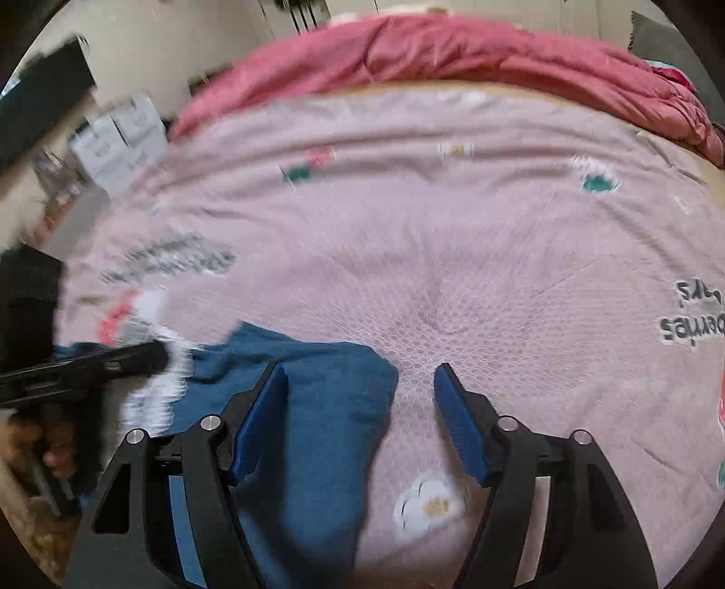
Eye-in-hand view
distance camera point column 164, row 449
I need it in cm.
6.2

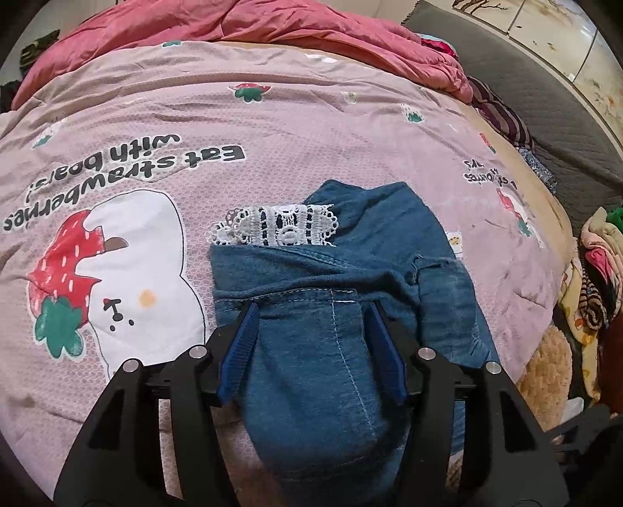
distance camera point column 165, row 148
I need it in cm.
17.5

